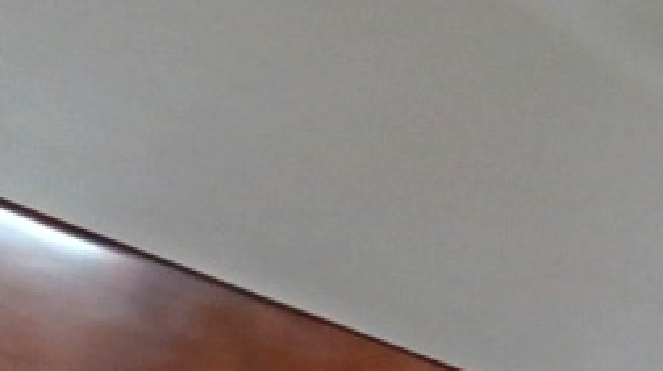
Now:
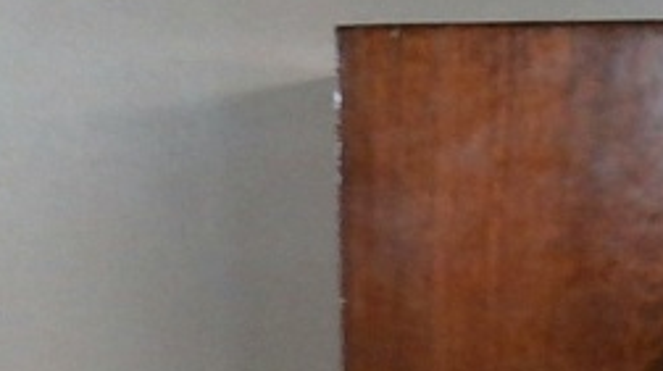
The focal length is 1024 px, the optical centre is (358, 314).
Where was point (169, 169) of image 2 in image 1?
out of view
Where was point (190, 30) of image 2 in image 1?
out of view
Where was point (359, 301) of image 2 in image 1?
out of view
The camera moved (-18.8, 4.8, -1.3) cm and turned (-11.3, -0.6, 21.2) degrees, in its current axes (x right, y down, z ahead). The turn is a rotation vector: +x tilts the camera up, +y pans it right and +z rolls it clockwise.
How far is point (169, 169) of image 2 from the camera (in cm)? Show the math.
Same point in image 1: out of view, so can't triangulate
Depth by eye ~ 62.6 cm
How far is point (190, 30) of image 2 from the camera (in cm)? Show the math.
Same point in image 1: out of view, so can't triangulate
Depth by eye ~ 61.6 cm
